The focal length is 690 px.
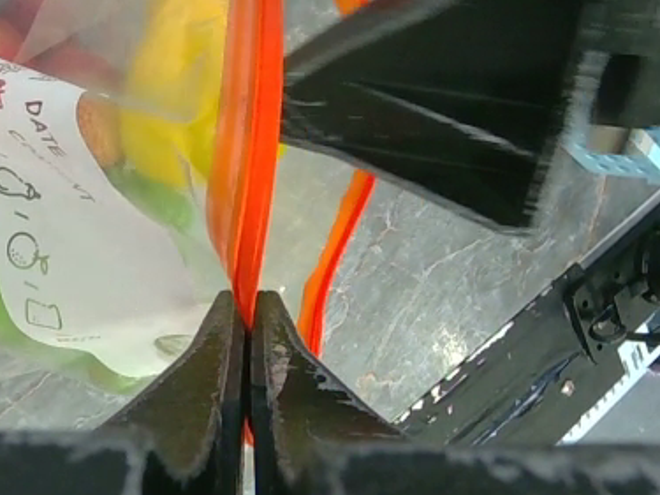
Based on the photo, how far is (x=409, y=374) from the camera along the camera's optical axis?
463 mm

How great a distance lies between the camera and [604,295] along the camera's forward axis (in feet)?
1.797

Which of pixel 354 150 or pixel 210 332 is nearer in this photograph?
pixel 210 332

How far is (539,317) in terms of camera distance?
52.1 centimetres

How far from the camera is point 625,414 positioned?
0.592 meters

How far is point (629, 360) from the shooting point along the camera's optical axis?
1.911 ft

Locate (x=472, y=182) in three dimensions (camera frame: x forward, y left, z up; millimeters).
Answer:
(162, -32, 15)

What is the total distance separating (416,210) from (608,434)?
275mm

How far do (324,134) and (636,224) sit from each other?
1.530 ft

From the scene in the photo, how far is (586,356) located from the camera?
55.3 cm

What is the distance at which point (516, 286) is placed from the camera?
1.662 feet

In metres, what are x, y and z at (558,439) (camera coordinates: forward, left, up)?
(0.545, -0.171, -0.144)

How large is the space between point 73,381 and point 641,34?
11.95 inches

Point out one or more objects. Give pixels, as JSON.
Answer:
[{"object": "orange-red zipper strip", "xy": [245, 106]}]

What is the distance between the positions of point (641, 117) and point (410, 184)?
0.052 metres

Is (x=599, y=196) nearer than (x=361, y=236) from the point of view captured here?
No

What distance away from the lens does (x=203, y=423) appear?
79mm

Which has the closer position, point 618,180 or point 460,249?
point 460,249
